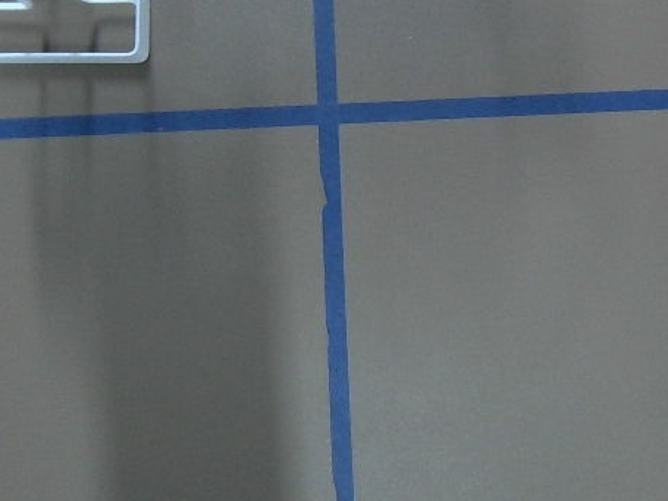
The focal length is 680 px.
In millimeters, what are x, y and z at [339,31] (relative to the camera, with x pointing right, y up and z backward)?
(3, 106, -325)

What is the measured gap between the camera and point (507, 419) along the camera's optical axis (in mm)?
333

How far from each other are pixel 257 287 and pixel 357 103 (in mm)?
102

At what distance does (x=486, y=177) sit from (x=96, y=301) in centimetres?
20.0

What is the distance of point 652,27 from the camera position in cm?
31.4

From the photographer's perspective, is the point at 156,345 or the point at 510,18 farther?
the point at 156,345

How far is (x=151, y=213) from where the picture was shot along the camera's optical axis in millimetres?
338

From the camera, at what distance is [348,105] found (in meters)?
0.327

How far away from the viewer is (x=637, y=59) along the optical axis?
1.034 feet

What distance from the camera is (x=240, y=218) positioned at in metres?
0.335

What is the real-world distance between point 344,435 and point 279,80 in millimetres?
177

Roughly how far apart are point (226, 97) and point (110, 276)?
0.341 feet

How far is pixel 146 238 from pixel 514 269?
0.180m

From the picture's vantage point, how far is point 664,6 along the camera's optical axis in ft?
1.025

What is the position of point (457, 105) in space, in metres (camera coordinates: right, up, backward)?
(0.060, 0.071, -0.323)

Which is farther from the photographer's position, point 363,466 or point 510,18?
point 363,466

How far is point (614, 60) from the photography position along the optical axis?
316 millimetres

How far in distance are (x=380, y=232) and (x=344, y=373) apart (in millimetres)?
71

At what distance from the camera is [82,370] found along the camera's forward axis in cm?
34.7

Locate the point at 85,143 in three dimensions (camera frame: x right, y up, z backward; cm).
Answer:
(-12.0, 5.2, -33.8)
